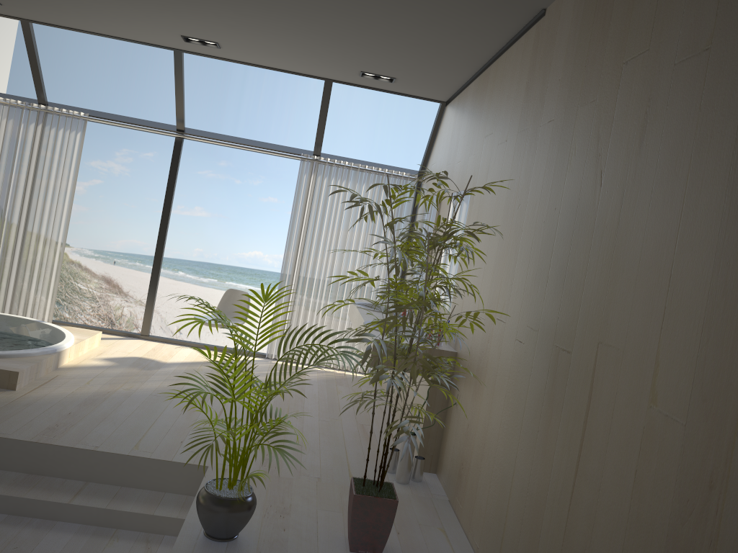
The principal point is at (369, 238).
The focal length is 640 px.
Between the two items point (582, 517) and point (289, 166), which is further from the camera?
point (289, 166)

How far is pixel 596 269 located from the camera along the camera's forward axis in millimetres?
2283

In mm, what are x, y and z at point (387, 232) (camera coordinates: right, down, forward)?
(185, -61, 6438)

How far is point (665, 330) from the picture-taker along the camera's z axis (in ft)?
5.87

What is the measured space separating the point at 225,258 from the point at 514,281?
14.1m

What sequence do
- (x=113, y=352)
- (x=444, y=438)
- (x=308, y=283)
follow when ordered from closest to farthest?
(x=444, y=438), (x=113, y=352), (x=308, y=283)

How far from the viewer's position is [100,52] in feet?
49.6

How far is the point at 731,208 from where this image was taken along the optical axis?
1596mm

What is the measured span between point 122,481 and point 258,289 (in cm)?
1329

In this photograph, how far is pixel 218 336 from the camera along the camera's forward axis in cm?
1653

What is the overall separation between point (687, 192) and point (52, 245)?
5.91 metres

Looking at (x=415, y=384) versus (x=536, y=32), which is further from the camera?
(x=536, y=32)

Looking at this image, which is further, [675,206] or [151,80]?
[151,80]

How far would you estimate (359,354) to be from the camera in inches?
116

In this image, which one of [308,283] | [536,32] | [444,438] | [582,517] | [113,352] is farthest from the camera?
[308,283]

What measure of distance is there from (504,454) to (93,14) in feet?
14.7

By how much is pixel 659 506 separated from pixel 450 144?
4.05 metres

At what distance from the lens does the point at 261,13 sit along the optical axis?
431 centimetres

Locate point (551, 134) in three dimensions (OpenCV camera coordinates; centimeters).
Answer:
(86, -49, 299)

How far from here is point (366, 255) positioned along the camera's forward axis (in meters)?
6.47

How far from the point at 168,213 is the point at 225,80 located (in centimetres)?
1080

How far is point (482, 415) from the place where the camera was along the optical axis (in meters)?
3.27

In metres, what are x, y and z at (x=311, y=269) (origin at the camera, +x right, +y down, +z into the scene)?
(-0.58, 0.32, 6.42)
